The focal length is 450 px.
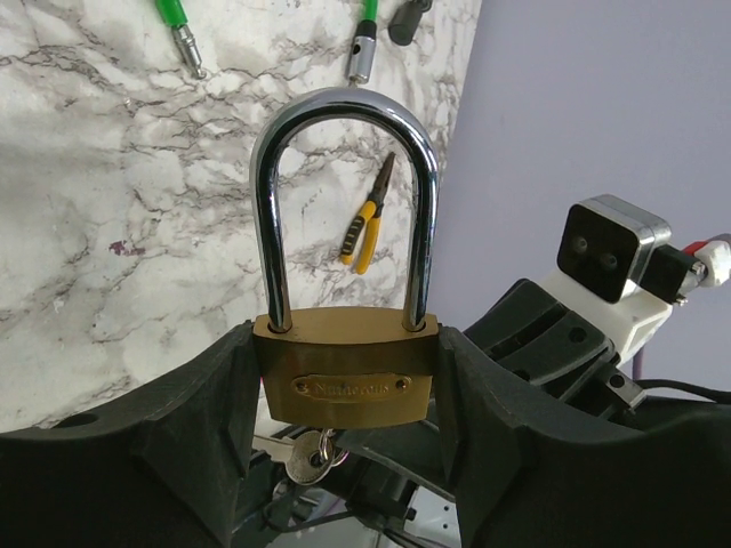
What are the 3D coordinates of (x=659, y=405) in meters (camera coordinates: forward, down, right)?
(0.233, 0.066, 0.153)

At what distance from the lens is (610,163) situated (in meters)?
0.690

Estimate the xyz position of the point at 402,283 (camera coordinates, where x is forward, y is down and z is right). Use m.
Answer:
(0.735, 0.007, 0.054)

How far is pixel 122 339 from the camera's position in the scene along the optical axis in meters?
0.298

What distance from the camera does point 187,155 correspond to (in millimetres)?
308

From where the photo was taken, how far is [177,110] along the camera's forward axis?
292 mm

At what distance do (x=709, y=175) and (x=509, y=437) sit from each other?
755mm

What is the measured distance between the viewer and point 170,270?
319 mm

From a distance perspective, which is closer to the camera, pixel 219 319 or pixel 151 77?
pixel 151 77

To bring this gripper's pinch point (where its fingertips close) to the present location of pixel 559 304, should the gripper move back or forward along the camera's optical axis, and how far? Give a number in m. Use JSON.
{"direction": "forward", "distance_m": 0.061}

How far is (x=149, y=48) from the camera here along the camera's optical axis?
264mm

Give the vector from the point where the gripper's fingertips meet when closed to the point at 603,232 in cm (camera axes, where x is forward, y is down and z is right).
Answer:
(6.4, -4.1, 11.9)

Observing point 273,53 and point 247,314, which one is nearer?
point 273,53

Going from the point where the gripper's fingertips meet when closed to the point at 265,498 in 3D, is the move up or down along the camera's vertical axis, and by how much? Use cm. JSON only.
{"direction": "down", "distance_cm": 23.2}

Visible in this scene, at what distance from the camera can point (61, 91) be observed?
0.754 feet

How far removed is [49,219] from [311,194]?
0.244 meters

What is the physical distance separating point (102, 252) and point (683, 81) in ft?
2.530

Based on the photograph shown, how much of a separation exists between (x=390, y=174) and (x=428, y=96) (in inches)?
6.24

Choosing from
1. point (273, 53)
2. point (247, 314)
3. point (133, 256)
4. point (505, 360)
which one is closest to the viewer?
point (505, 360)

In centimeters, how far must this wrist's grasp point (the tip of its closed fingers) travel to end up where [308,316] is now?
1.5

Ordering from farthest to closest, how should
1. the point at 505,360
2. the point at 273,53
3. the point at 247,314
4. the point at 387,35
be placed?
1. the point at 387,35
2. the point at 247,314
3. the point at 273,53
4. the point at 505,360

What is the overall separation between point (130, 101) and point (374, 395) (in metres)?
0.237

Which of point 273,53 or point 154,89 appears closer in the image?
point 154,89

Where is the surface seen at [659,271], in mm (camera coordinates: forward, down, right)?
(205, -4, 134)

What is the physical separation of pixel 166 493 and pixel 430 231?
8.5 cm

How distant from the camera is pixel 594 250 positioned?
0.723 ft

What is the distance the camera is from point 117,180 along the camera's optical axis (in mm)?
268
